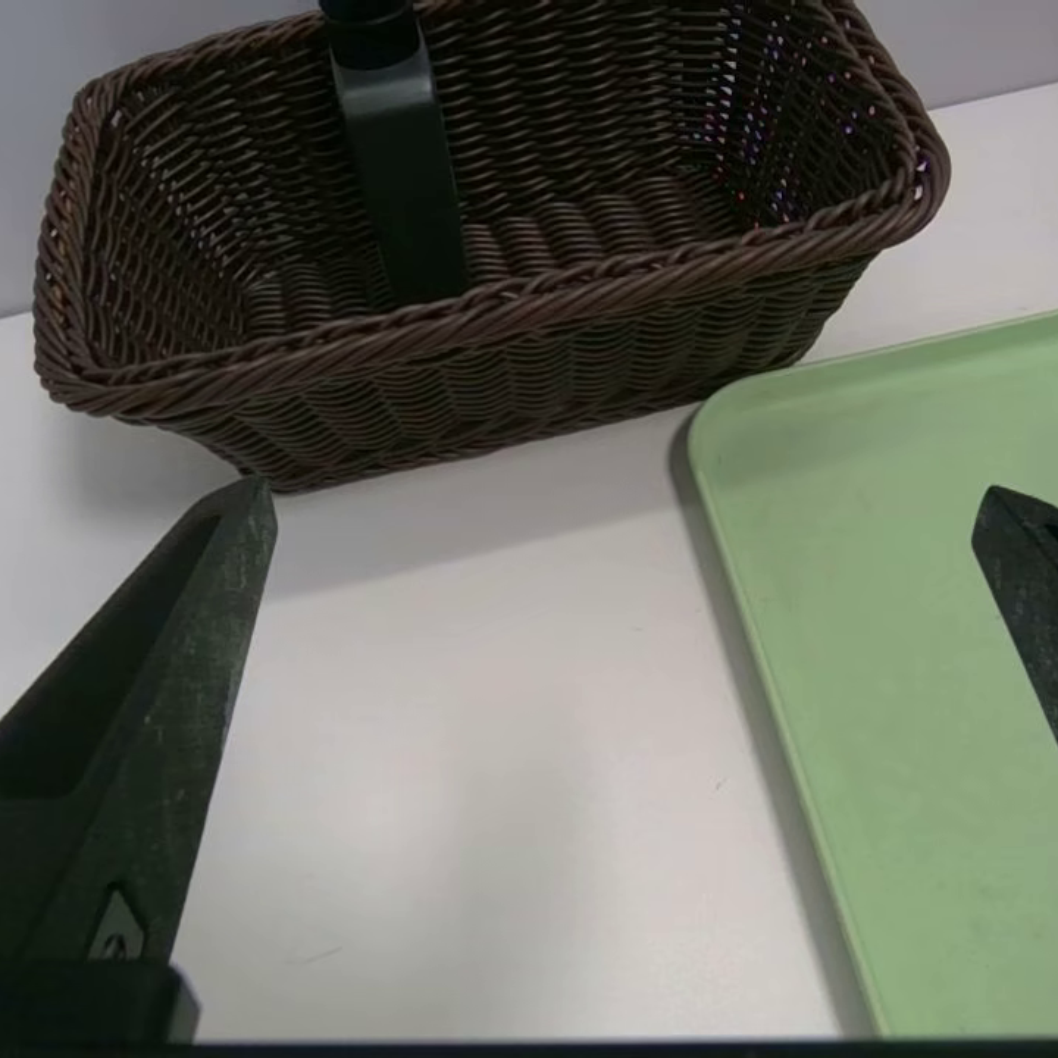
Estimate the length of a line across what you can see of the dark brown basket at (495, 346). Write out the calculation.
Physical size ≈ 30.1 cm
Edges: (32, 307), (927, 114)
Size in pixels = √((927 - 32)² + (307 - 114)²) = 916 px
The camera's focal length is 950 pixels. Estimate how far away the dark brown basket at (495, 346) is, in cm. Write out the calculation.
Distance from the camera = focal length · physical size / size in pixels = 950 · 30.1 / 916 = 31.2 cm
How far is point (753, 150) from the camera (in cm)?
40.9
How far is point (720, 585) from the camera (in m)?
0.333
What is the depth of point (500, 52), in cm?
40.1
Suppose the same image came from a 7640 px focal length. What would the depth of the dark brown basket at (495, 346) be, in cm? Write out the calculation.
Distance from the camera = focal length · physical size / size in pixels = 7640 · 30.1 / 916 = 251.1 cm
